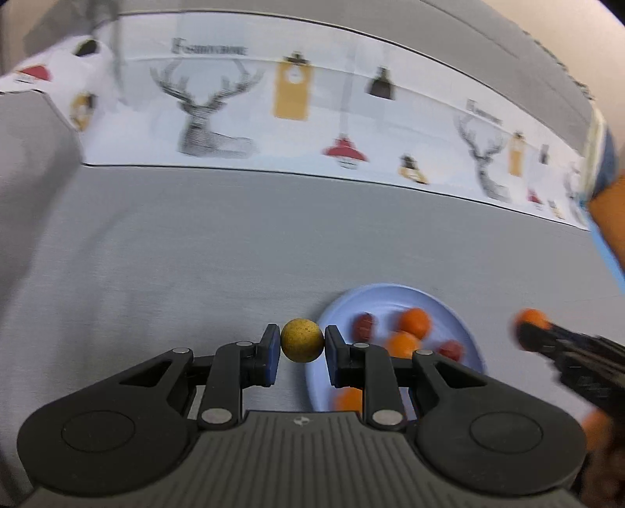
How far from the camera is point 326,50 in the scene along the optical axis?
429 millimetres

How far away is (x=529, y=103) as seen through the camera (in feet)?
1.787

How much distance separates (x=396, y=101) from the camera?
49.5 centimetres

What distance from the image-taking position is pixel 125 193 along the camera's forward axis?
0.323 meters

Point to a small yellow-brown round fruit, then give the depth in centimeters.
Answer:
[302,340], 13.9 centimeters

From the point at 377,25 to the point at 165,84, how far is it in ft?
1.346

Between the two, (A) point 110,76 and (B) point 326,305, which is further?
(A) point 110,76

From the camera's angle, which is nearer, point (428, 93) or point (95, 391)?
point (95, 391)

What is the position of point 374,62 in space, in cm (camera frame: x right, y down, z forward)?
(13.2, -38.2, 45.2)

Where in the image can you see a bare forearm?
[609,219]

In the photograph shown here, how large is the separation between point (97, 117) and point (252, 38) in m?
0.297

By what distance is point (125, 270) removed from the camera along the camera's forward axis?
0.868 feet

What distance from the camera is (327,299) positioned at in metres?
0.306

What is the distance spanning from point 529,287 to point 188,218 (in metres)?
0.560

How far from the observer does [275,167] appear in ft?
1.415

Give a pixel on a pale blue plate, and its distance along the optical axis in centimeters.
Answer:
(391,297), 30.6 centimeters

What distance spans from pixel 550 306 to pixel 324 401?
0.474m

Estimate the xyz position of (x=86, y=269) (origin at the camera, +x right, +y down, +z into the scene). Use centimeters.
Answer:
(-23.6, 0.8, 24.8)

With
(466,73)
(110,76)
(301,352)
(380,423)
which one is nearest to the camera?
(380,423)

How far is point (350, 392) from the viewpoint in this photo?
0.219 meters
